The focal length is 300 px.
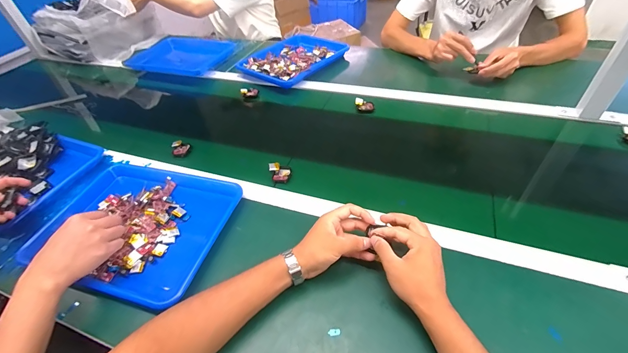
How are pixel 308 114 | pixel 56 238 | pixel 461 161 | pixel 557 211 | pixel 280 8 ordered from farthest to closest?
pixel 280 8
pixel 461 161
pixel 308 114
pixel 557 211
pixel 56 238

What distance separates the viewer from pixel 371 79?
1019mm

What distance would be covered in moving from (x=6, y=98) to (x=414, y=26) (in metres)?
1.59

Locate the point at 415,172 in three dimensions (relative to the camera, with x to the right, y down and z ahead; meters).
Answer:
(0.403, -0.017, 1.180)

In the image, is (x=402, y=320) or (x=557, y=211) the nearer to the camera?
(x=402, y=320)

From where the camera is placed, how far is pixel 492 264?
0.45 m

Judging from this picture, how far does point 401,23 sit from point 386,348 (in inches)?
38.65

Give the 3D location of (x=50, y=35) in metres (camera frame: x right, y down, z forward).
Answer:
(-0.973, -0.521, 1.102)

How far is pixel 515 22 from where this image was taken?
3.111 feet

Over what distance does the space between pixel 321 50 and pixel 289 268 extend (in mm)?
793

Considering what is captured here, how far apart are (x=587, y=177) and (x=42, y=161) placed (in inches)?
49.60

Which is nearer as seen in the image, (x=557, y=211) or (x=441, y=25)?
(x=557, y=211)

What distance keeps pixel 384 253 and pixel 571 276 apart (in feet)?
0.90

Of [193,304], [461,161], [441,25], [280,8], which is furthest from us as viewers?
[280,8]

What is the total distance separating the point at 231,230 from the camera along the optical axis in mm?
532

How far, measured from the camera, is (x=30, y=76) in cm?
115.4

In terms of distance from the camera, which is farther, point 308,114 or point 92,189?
point 308,114

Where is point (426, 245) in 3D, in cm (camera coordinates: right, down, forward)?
(14.3, 8.8, 38.1)

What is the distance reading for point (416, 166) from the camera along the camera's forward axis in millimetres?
1169

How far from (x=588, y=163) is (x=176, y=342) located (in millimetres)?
901

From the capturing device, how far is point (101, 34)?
111.8cm

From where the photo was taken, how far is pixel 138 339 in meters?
0.35

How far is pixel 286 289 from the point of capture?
437 mm
